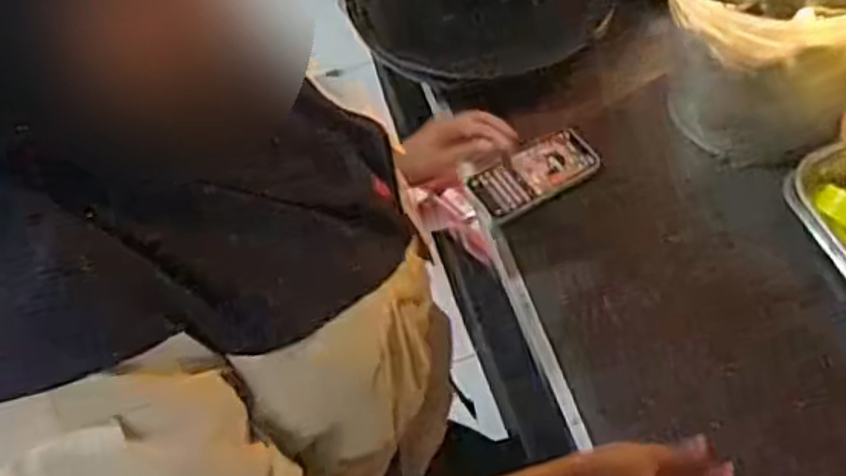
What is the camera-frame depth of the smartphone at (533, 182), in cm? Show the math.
Edge pixels: (479, 206), (590, 145)
True size across the line of sight: about 14.4 cm
Apparent size = sqrt((590 - 479)^2 + (206 - 145)^2) = 127 px
Focal length: about 870 px
Distance = focal length * true size / apparent size = 870 * 14.4 / 127 = 98.6 cm
